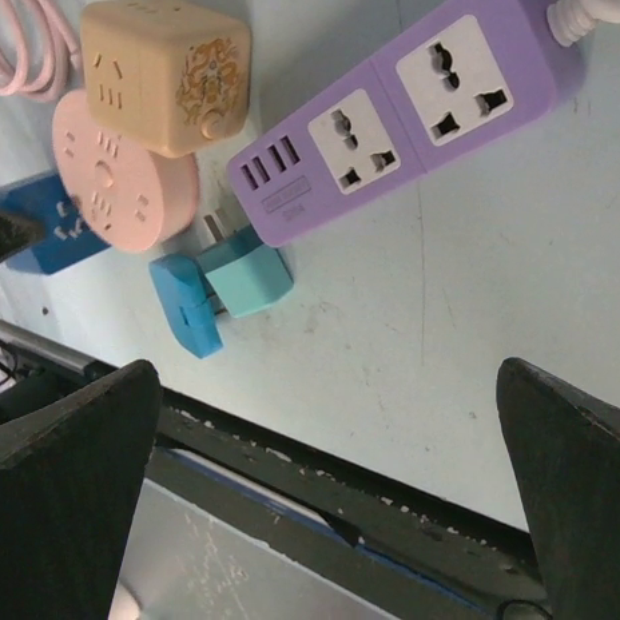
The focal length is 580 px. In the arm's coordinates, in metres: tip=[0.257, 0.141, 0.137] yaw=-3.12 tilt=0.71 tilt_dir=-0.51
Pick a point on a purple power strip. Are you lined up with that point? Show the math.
Purple power strip: at (442, 92)
Spot straight below the gripper: (514, 209)
Offset right in the picture ≈ -0.021 m
Offset up in the picture ≈ 0.049 m
Picture right, in the arm's axes = (cos(yaw), sin(yaw)) = (cos(-3.12), sin(-3.12)) = (-1.000, -0.022)
Picture up, in the arm's axes = (-sin(yaw), cos(yaw)) = (0.022, -1.000)
Move = offset right · picture right + offset up · picture up = -0.021 · (-1.000, -0.022) + 0.049 · (0.022, -1.000) = (0.022, -0.049) m
Goal = tip + move = (0.257, 0.141) + (0.022, -0.049) = (0.279, 0.092) m
Distance to move = √(0.022² + (-0.049)²) = 0.054 m
Lined up (within 0.02 m)? 0.054 ≥ 0.02, so no
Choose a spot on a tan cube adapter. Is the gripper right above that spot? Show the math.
Tan cube adapter: at (167, 48)
Spot straight below the gripper: (514, 209)
Offset right in the picture ≈ -0.132 m
Offset up in the picture ≈ 0.060 m
Picture right, in the arm's axes = (cos(yaw), sin(yaw)) = (cos(-3.12), sin(-3.12)) = (-1.000, -0.022)
Picture up, in the arm's axes = (-sin(yaw), cos(yaw)) = (0.022, -1.000)
Move = offset right · picture right + offset up · picture up = -0.132 · (-1.000, -0.022) + 0.060 · (0.022, -1.000) = (0.133, -0.057) m
Goal = tip + move = (0.257, 0.141) + (0.133, -0.057) = (0.390, 0.084) m
Distance to move = √(0.133² + (-0.057)²) = 0.145 m
Lined up (within 0.02 m)? 0.145 ≥ 0.02, so no
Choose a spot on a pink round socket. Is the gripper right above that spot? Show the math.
Pink round socket: at (132, 189)
Spot straight below the gripper: (514, 209)
Offset right in the picture ≈ -0.212 m
Offset up in the picture ≈ -0.024 m (as if seen from straight overhead; perspective puts the point's pixel above the landing spot)
Picture right, in the arm's axes = (cos(yaw), sin(yaw)) = (cos(-3.12), sin(-3.12)) = (-1.000, -0.022)
Picture up, in the arm's axes = (-sin(yaw), cos(yaw)) = (0.022, -1.000)
Move = offset right · picture right + offset up · picture up = -0.212 · (-1.000, -0.022) + (-0.024) · (0.022, -1.000) = (0.211, 0.029) m
Goal = tip + move = (0.257, 0.141) + (0.211, 0.029) = (0.468, 0.170) m
Distance to move = √(0.211² + 0.029²) = 0.213 m
Lined up (within 0.02 m)? 0.213 ≥ 0.02, so no
